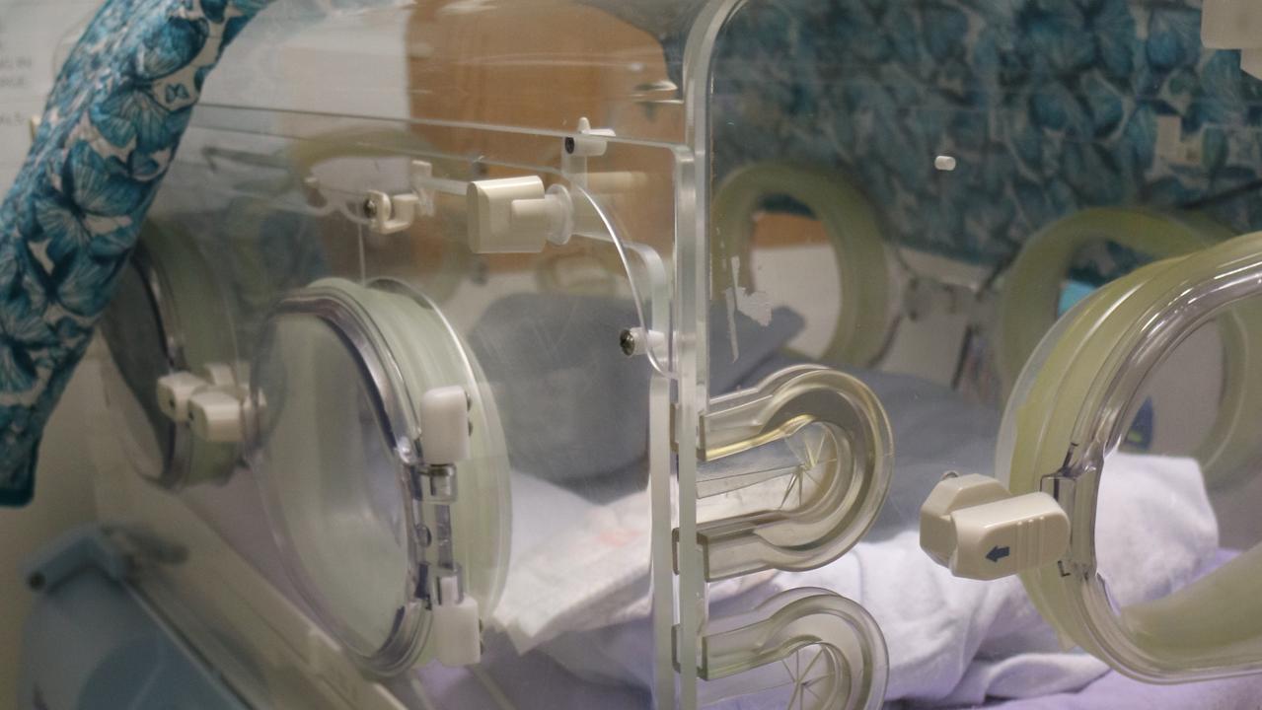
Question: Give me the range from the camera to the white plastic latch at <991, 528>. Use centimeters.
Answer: It's 68.2 cm away.

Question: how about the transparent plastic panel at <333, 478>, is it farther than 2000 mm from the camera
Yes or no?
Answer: No.

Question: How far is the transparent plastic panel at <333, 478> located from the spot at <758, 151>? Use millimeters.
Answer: It comes to 328 mm.

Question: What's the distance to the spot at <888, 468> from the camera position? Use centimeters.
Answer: Maybe 71.7 cm.

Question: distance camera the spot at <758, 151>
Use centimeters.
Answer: Maybe 73.4 cm.

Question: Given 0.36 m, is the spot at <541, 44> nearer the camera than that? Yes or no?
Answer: No.

